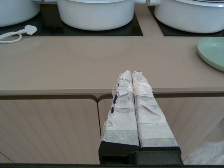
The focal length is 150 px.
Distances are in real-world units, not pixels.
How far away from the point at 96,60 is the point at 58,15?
0.342 meters

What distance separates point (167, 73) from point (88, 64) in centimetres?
21.6

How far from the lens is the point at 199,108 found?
421 millimetres

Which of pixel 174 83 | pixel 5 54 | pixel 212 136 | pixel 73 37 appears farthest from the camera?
pixel 212 136

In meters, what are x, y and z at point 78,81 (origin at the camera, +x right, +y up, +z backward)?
(-0.081, 0.006, -0.373)

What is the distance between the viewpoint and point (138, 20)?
0.633 meters

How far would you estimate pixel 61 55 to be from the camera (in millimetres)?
449

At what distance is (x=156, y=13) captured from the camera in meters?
0.658

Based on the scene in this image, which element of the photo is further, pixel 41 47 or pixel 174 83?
pixel 41 47

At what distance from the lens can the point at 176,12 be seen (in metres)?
0.552

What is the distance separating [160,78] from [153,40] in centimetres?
20.0

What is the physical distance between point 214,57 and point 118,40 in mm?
316

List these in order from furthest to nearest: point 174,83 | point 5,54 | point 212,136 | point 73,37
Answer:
point 212,136 > point 73,37 > point 5,54 > point 174,83

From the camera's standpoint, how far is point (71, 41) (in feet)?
1.662

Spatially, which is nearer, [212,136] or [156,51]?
[156,51]

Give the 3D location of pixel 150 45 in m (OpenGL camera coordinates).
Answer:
(0.128, 0.129, -0.504)

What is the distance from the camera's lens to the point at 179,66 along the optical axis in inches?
17.02

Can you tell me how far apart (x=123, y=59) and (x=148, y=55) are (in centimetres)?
8.3

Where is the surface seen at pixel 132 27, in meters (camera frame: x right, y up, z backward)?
(0.080, 0.216, -0.582)

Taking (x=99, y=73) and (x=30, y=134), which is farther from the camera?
(x=30, y=134)

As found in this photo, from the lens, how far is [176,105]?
0.403 meters

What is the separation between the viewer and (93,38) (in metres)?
0.524
